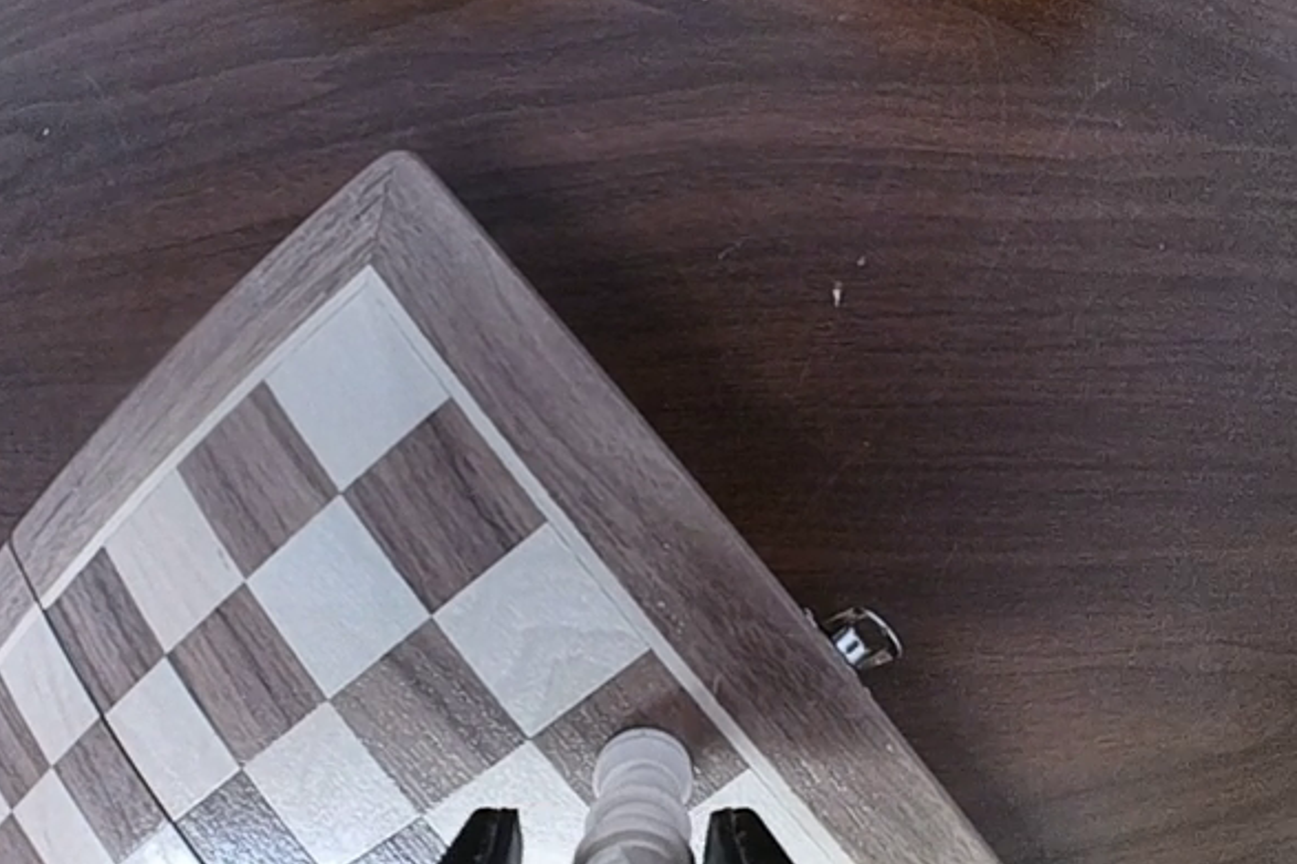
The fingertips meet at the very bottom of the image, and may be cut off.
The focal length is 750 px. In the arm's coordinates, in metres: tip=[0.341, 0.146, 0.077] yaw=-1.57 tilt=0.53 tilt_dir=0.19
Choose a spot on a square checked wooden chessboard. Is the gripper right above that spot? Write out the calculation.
Square checked wooden chessboard: pixel (341, 639)
Where the gripper would land: (613, 848)
Offset right in the picture ~ -0.059 m
Offset up in the picture ~ 0.022 m
Picture right, in the arm's axes = (cos(yaw), sin(yaw)) = (cos(-1.57), sin(-1.57)) = (0.001, -1.000)
Picture up, in the arm's axes = (-sin(yaw), cos(yaw)) = (1.000, 0.001)
Move = offset right * picture right + offset up * picture up = -0.059 * (0.001, -1.000) + 0.022 * (1.000, 0.001) = (0.022, 0.059) m
Goal = tip + move = (0.341, 0.146) + (0.022, 0.059) = (0.363, 0.205) m
Length of the move = sqrt(0.022**2 + 0.059**2) = 0.063 m
Lined up (within 0.02 m)? 0.063 >= 0.02, so no
